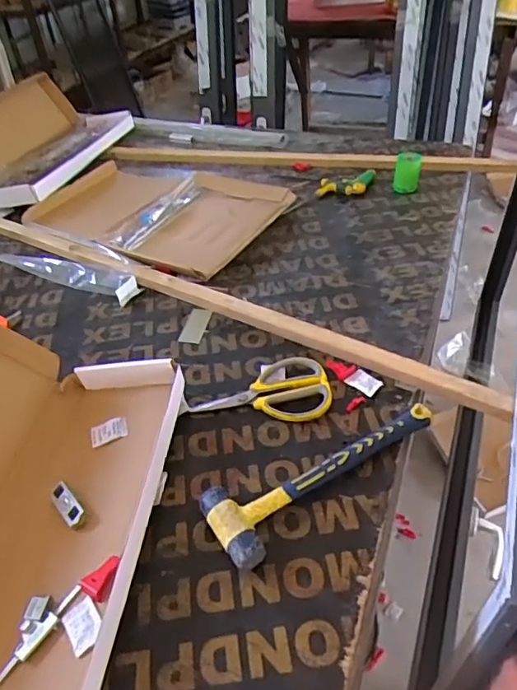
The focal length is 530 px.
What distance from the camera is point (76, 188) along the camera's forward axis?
3.357 ft

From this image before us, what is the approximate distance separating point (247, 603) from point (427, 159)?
2.944 ft

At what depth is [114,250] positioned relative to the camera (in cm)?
82.4

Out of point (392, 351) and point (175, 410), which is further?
point (392, 351)

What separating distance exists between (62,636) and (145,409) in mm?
239

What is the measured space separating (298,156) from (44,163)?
0.535m

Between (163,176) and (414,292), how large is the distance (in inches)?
23.79

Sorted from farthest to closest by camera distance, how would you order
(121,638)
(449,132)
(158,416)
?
(449,132) → (158,416) → (121,638)

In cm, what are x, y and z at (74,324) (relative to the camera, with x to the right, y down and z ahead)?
(-25.9, -3.0, 74.9)

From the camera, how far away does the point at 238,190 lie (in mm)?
1013

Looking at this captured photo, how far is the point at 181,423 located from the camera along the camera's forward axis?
0.595m

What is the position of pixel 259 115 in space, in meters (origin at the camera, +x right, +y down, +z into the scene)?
(0.004, -0.803, 1.860)

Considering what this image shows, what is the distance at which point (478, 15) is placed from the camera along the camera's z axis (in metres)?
1.582

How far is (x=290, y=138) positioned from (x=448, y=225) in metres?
0.492

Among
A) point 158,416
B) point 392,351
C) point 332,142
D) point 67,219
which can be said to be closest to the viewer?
point 158,416

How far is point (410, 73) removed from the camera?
1837 millimetres

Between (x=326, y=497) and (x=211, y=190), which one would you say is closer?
(x=326, y=497)

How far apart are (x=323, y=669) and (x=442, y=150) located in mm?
1028

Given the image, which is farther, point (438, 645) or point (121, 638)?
point (438, 645)

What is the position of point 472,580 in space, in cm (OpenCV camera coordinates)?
(50.4, 55.4, 124.9)

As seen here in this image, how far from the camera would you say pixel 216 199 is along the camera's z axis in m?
0.989

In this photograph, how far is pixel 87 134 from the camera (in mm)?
1217

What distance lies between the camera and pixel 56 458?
1.830ft
